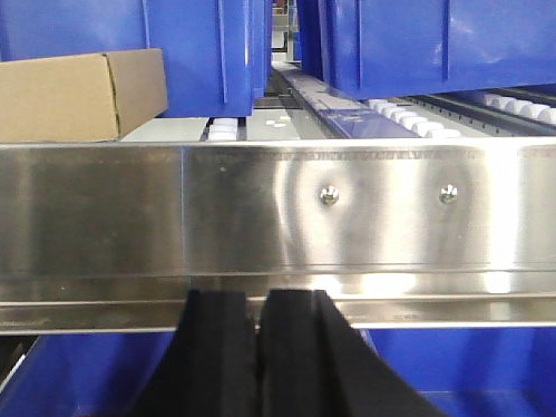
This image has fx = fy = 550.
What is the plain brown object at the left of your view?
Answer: A cardboard box
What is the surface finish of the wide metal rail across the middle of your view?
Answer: Shiny brushed metal
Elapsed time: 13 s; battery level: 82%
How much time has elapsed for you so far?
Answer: 13 seconds have elapsed.
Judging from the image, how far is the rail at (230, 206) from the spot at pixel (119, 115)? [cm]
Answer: 10.9
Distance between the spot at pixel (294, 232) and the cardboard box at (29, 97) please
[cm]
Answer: 16.7
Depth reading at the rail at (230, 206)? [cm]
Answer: 25.6
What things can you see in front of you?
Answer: I can see a cardboard box, a conveyor with metal side rails and white rollers, blue panels, and my dark gripper.
